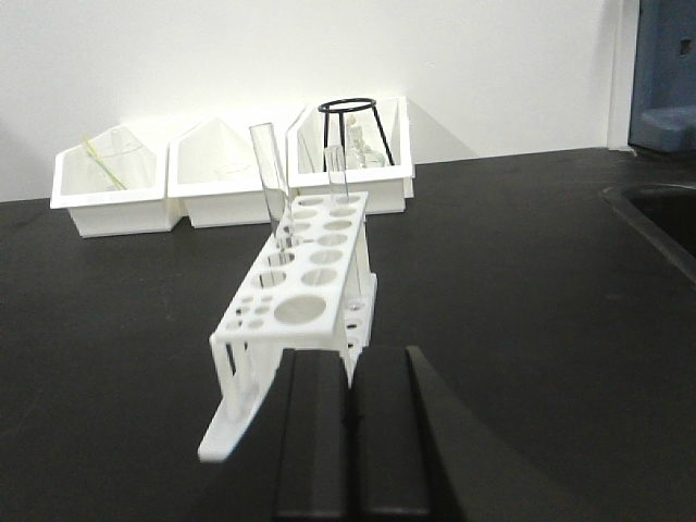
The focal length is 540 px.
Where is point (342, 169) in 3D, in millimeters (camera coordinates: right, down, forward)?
(-5, -60, 436)

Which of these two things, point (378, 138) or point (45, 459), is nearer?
point (45, 459)

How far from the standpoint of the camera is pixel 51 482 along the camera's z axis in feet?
1.111

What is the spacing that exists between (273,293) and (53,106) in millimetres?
742

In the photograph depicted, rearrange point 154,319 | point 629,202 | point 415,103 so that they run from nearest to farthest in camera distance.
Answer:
point 154,319 → point 629,202 → point 415,103

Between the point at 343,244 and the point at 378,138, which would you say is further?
the point at 378,138

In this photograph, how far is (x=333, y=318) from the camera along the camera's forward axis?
30.1 centimetres

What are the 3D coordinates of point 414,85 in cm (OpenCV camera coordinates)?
(10.2, -24.3, 83.0)

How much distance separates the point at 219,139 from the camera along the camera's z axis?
84.9 cm

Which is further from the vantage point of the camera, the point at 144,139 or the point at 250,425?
the point at 144,139

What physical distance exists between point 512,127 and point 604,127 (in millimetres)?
137

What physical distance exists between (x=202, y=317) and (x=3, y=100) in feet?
2.109

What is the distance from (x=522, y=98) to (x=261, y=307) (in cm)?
65.1

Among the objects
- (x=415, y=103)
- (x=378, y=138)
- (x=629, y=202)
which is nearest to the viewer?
(x=629, y=202)

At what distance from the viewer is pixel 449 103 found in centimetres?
83.8

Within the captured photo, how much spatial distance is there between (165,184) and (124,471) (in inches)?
16.56

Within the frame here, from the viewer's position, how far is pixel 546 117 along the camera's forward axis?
83.6cm

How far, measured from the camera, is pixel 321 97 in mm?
847

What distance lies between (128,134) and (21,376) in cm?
51.3

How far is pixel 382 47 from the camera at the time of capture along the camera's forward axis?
810 millimetres

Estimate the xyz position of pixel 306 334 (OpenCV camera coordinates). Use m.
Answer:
(-0.023, 0.050, 0.293)

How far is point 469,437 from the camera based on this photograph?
8.0cm

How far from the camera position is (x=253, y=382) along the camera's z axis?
13.47 inches
